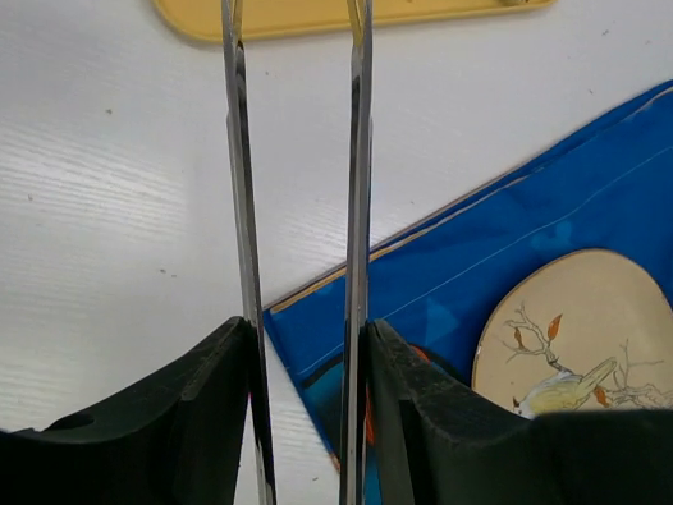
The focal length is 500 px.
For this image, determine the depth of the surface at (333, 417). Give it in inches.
~13.0 in
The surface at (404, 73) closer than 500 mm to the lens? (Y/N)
Y
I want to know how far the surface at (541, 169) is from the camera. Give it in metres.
~0.375 m
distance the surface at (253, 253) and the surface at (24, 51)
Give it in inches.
~6.7 in
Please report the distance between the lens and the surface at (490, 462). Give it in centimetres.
~4.3 cm
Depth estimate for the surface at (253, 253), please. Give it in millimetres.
~317 mm
